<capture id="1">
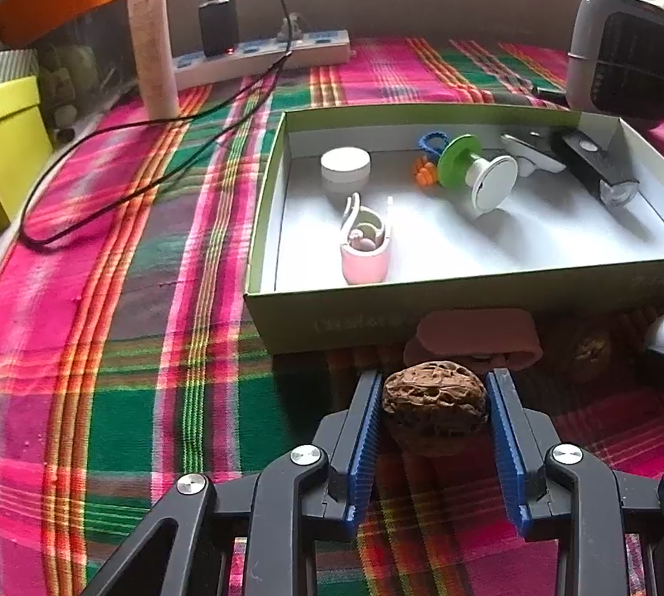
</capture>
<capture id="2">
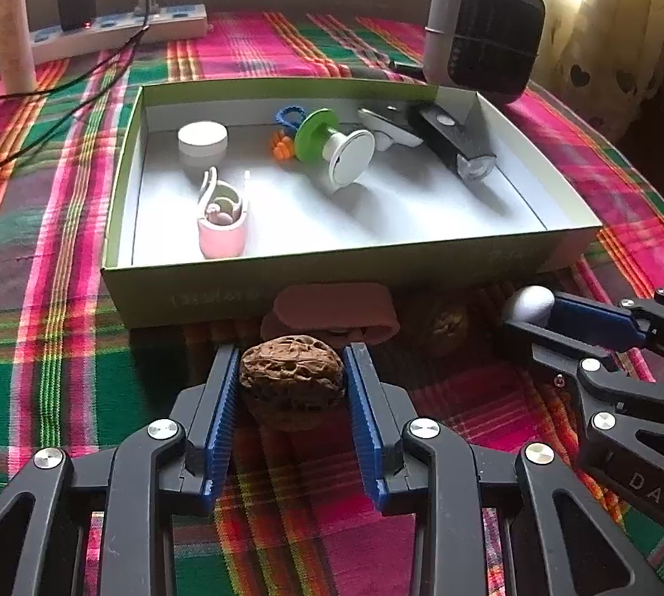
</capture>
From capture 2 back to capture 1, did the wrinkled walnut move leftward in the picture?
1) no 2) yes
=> 1)
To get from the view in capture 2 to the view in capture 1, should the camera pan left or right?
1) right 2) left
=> 2)
